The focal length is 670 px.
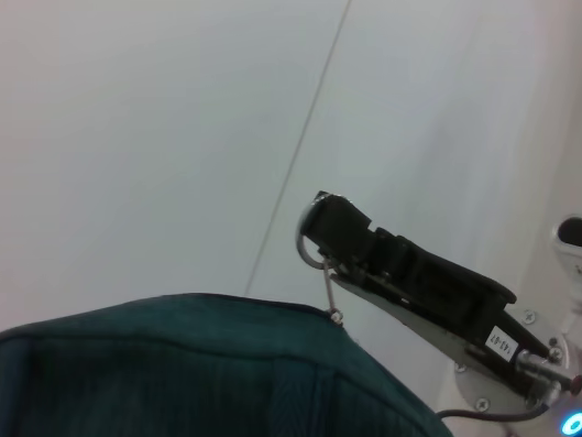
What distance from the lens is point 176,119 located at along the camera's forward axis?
0.571 meters

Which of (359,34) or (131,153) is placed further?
(359,34)

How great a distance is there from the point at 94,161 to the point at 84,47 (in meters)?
0.084

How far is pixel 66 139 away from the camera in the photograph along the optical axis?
484 millimetres

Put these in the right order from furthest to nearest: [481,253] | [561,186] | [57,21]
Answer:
[561,186] > [481,253] > [57,21]

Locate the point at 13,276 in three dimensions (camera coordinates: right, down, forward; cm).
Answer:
(-19.7, 4.1, 47.2)

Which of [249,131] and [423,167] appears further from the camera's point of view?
[423,167]

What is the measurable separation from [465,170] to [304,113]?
0.526 m

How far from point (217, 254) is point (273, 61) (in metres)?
0.200

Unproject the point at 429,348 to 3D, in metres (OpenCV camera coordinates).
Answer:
(0.245, 0.231, 1.209)

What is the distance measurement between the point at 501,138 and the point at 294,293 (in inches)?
26.82

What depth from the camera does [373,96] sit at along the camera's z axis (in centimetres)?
84.9

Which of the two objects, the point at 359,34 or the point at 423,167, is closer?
the point at 359,34

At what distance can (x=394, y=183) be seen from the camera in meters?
0.952

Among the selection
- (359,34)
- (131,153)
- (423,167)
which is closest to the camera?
(131,153)

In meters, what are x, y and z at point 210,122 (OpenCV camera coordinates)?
(-0.073, -0.088, 0.608)

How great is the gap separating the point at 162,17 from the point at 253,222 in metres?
0.240

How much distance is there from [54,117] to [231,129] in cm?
19.7

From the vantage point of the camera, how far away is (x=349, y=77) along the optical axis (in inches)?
31.15

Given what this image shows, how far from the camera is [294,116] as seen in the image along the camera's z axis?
2.345 ft

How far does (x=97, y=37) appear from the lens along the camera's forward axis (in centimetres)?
48.7

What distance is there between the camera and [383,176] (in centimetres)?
91.9

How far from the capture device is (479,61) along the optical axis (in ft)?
3.657
